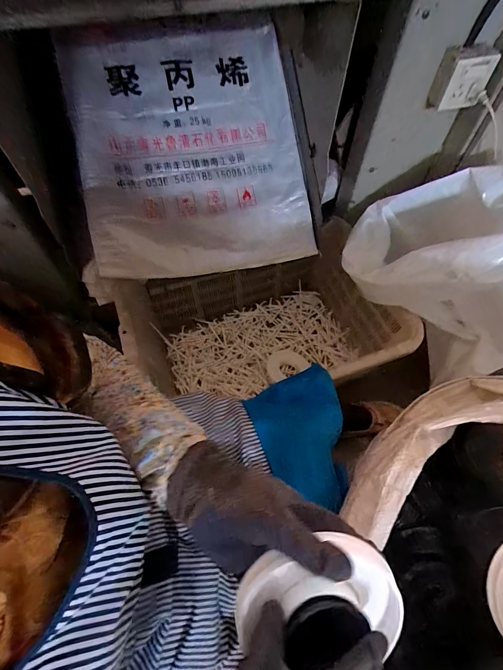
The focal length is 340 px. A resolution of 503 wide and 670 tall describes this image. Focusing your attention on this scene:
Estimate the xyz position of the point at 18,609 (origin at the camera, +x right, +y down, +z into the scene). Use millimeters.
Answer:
(-138, 164, 200)

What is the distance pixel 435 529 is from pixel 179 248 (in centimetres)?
72.6

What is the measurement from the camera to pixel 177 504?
0.890 feet

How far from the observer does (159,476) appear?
281 mm

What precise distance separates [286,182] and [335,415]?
0.57 metres

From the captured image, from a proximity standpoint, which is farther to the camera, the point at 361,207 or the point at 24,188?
the point at 361,207

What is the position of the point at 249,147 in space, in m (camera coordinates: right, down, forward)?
(-0.006, -0.466, 0.837)

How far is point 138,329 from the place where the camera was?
0.95m

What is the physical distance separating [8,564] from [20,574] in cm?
1.1

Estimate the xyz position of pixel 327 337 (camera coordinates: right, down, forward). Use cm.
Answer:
(22.7, 0.7, 101.3)

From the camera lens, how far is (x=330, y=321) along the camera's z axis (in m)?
1.03

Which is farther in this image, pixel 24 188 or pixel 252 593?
pixel 24 188

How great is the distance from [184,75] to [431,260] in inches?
26.14

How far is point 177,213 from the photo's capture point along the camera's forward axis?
2.744 feet

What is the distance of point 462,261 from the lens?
61.5 centimetres

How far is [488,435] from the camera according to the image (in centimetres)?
40.4

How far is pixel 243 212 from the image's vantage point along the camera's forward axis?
0.84m

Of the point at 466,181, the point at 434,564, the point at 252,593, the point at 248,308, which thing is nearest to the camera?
the point at 252,593

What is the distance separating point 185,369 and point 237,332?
0.19 metres

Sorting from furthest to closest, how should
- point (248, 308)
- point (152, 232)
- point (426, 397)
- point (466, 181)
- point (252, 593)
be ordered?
point (248, 308)
point (152, 232)
point (466, 181)
point (426, 397)
point (252, 593)

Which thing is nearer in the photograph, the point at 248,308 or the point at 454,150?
the point at 454,150

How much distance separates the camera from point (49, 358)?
26.7 centimetres

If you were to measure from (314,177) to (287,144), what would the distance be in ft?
0.33
